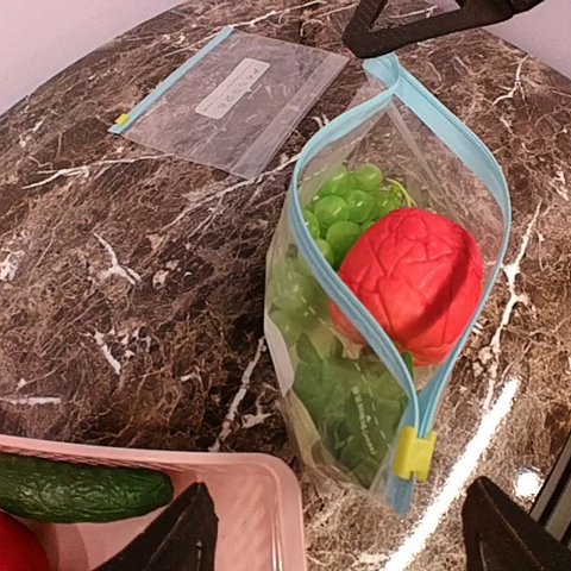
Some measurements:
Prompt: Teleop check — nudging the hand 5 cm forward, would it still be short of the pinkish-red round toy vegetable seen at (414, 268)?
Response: yes

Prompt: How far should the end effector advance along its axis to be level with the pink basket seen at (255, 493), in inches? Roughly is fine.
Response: The pink basket seen at (255, 493) is 4 in ahead.

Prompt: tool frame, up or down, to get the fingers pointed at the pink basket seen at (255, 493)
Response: In the gripper's frame, pointing straight at the pink basket seen at (255, 493) requires the gripper to move down.

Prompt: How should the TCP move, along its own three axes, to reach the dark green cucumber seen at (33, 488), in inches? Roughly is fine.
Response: In the end effector's own frame, reaching the dark green cucumber seen at (33, 488) takes a move of 7 in to the left, 4 in down and 2 in forward.

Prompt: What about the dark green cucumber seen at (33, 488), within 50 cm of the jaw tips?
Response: yes

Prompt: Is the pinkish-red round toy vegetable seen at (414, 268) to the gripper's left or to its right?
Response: Right!

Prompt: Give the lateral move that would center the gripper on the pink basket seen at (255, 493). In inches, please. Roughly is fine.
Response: It comes to 2 in to the left.

